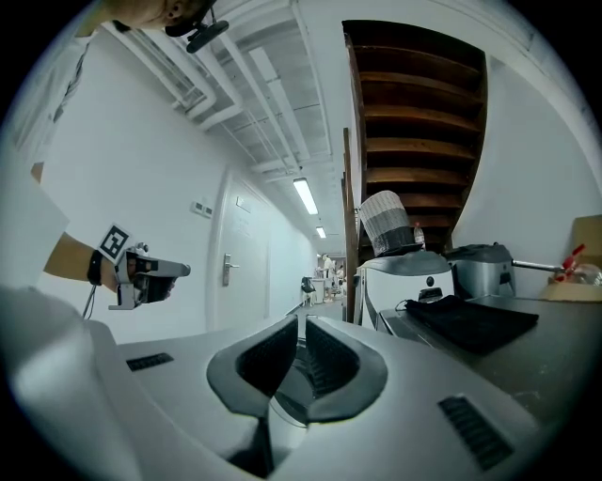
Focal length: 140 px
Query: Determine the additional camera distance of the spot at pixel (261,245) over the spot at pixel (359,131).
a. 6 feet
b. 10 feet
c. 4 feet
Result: c. 4 feet
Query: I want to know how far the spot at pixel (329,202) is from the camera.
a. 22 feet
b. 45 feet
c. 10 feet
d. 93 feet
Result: c. 10 feet
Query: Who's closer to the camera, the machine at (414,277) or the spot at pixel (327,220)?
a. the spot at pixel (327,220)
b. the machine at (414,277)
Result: b. the machine at (414,277)
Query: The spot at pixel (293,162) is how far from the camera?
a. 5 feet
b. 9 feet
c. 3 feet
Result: a. 5 feet
